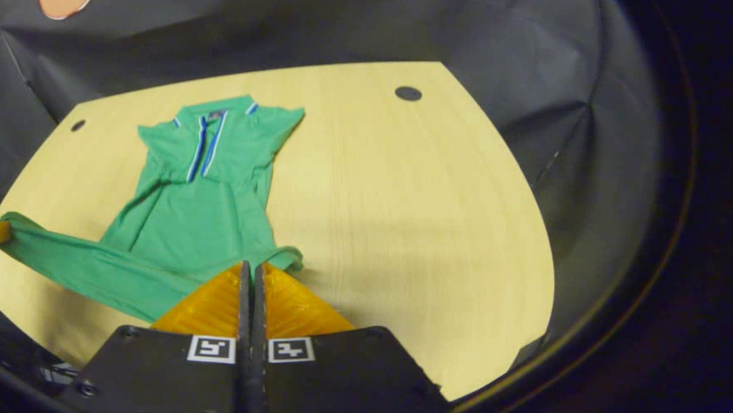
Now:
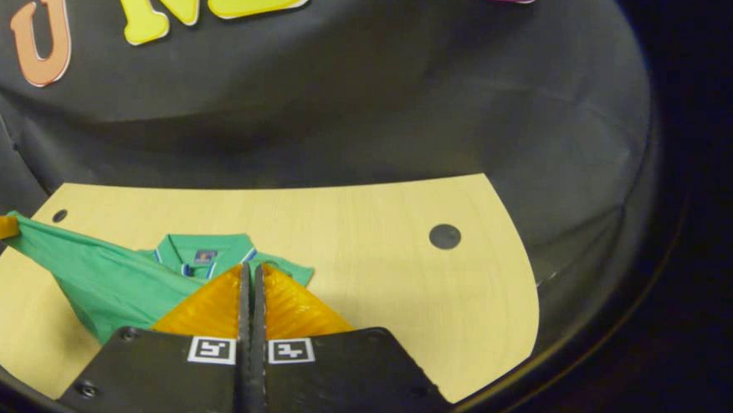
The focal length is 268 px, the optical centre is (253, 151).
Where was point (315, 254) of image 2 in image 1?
[304, 104]
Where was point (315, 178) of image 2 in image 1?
[300, 64]
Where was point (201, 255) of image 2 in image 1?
[213, 115]
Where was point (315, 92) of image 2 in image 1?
out of view
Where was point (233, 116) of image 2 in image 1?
[234, 17]
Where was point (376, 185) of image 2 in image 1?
[349, 67]
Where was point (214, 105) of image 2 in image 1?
[219, 10]
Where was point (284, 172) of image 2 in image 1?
[275, 62]
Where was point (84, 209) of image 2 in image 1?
[99, 116]
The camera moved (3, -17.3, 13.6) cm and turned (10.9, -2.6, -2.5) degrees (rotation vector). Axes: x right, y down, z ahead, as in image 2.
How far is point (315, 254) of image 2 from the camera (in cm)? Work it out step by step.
Same point in image 1: (304, 104)
Lens distortion: too large to triangulate
Depth by eye ≈ 36.0 cm
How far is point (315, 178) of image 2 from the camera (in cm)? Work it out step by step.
Same point in image 1: (300, 64)
Lens distortion: too large to triangulate
Depth by eye ≈ 51.0 cm
